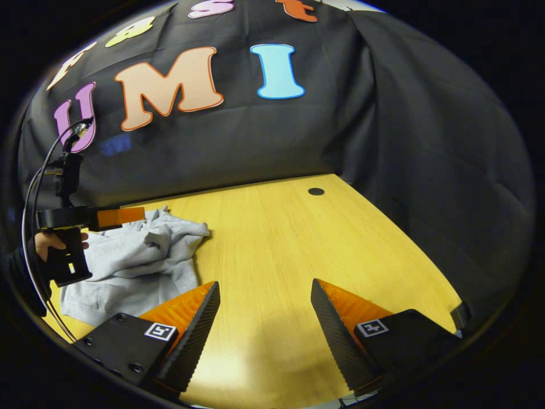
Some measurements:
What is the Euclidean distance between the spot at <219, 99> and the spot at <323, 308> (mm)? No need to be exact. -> 662
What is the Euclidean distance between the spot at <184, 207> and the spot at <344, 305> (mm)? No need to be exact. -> 600
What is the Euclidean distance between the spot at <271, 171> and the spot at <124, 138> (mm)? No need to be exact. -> 598
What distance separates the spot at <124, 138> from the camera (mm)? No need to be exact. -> 462
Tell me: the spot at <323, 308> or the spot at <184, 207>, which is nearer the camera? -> spot at <323, 308>
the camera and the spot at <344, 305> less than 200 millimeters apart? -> yes
